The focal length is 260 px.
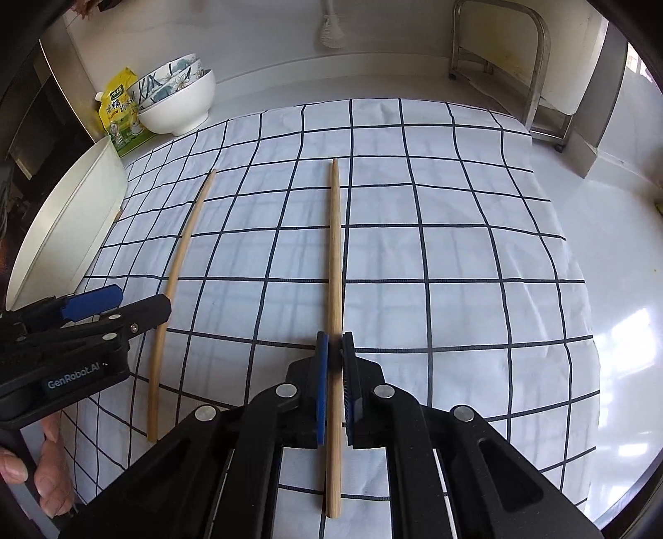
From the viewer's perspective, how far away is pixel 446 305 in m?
0.129

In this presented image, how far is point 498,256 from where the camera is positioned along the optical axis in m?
0.135

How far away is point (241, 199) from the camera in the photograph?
0.191m

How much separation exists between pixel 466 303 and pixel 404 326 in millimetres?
38

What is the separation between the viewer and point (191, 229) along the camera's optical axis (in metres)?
0.184

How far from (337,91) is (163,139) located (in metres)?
0.305

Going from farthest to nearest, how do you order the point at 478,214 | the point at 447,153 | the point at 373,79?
1. the point at 373,79
2. the point at 447,153
3. the point at 478,214

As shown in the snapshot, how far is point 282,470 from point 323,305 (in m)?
0.093

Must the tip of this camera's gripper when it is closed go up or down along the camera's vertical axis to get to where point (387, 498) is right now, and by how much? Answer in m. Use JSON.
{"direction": "down", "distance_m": 0.068}

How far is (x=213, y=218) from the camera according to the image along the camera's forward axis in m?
0.186

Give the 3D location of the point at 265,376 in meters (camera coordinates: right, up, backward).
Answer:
(-0.036, -0.050, -0.126)

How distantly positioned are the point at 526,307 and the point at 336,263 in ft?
0.391

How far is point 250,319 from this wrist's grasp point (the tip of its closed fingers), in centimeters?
5.3

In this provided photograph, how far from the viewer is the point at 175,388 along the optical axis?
127 mm

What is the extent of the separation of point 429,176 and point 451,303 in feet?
0.345

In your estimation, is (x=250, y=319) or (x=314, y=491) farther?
(x=250, y=319)

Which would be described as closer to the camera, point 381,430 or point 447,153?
point 381,430

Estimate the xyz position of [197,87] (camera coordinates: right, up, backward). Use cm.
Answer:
(-18.6, 26.8, -23.5)

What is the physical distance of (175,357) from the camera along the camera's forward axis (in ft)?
0.447

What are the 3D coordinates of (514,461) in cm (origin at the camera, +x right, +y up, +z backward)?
(4.7, -4.6, -4.1)

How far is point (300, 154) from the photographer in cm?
20.7

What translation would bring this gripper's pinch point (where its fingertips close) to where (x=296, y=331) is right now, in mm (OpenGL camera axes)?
(-21, 10, -7)

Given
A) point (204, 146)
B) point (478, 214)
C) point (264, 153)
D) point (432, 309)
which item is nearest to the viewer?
point (432, 309)

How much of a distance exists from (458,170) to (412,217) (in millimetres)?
72

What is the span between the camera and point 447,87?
10.68 inches

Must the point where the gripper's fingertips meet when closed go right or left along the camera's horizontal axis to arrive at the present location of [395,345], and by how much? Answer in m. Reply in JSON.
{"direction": "right", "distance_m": 0.031}

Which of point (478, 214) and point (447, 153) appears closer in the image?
point (478, 214)
